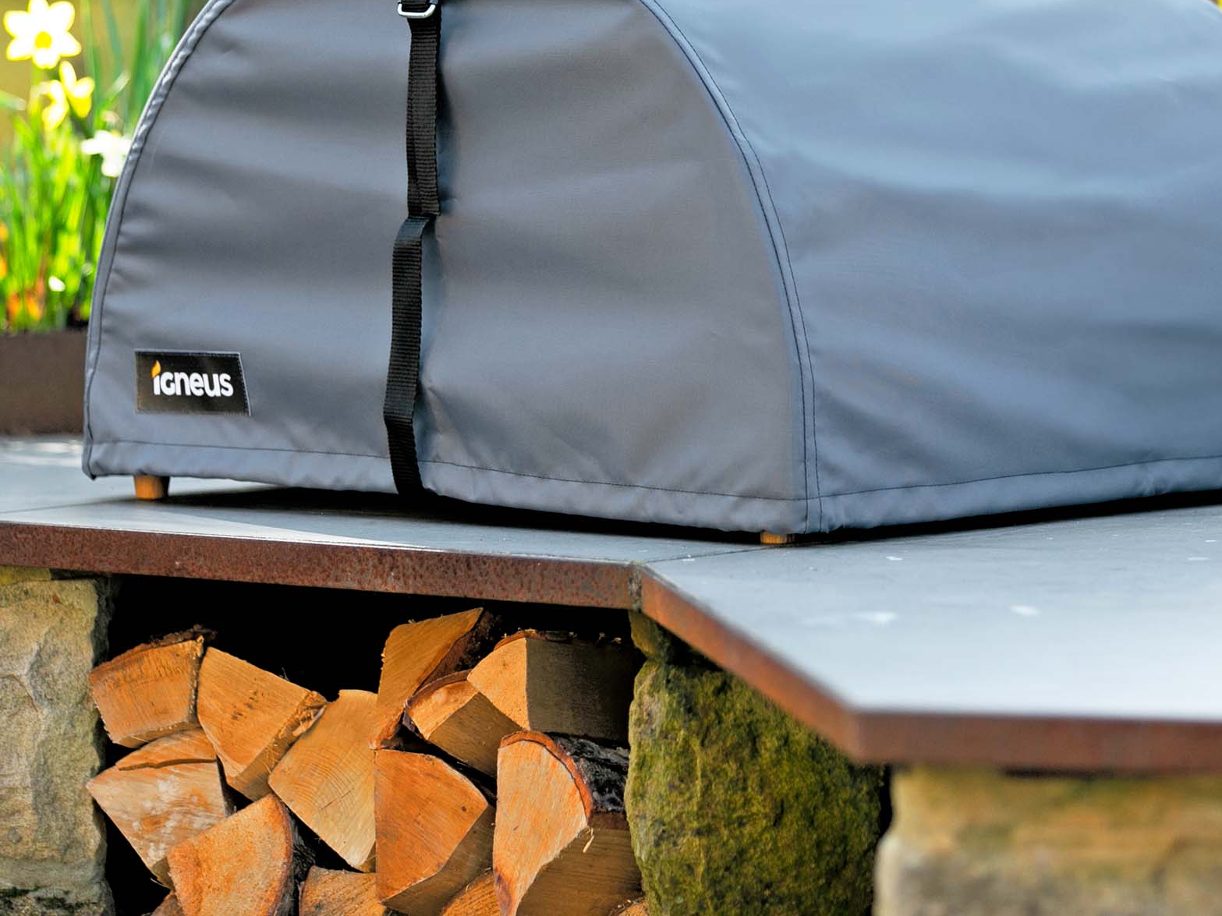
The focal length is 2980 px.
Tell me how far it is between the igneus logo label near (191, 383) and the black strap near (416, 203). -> 0.25 m.
